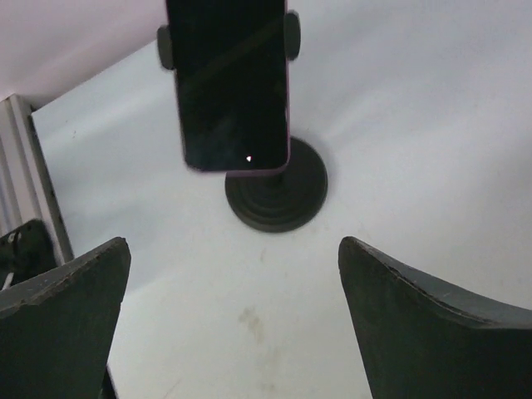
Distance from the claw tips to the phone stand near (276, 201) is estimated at 23.6 cm.
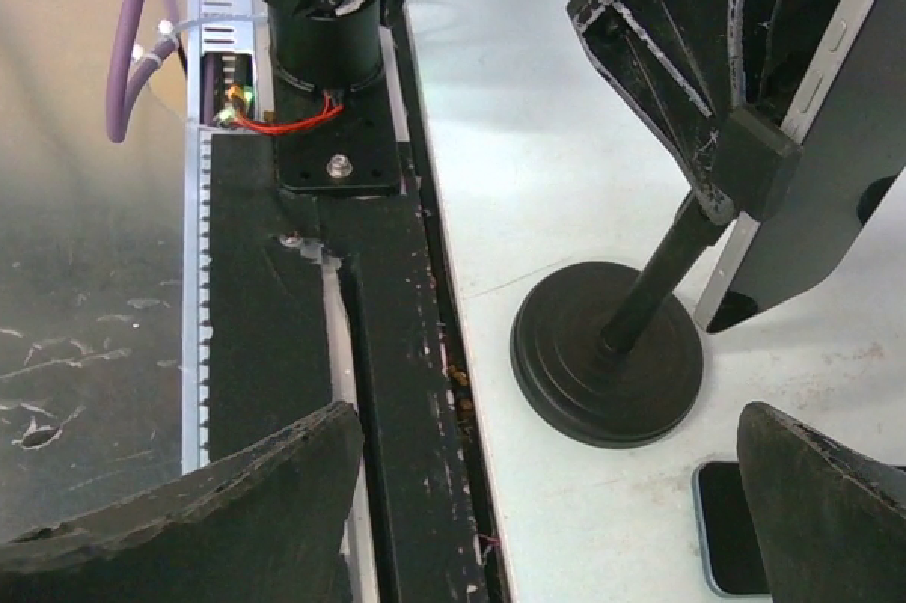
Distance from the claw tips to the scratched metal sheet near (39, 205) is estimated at 33.4 cm.
